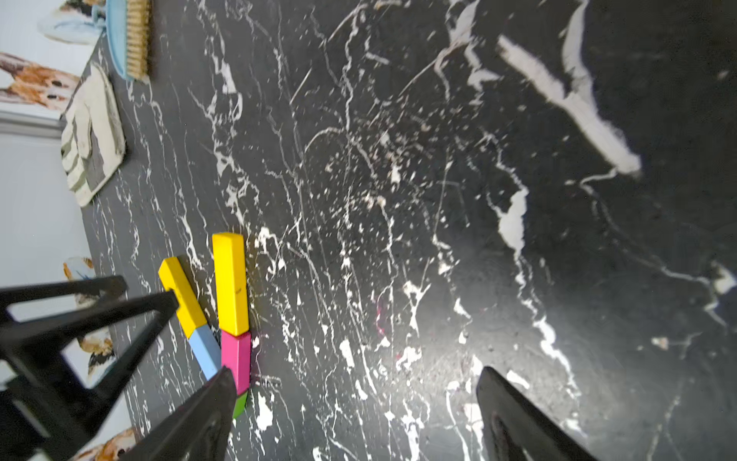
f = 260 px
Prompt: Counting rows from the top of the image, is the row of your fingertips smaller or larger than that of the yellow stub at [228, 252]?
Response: larger

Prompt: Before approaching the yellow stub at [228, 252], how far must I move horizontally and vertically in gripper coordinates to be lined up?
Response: 121 mm left / 33 mm down

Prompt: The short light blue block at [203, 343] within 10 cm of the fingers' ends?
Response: no

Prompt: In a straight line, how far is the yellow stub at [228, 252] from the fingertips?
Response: ~190 mm

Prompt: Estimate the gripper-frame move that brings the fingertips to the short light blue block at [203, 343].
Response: 173 mm left / 142 mm down / 142 mm forward

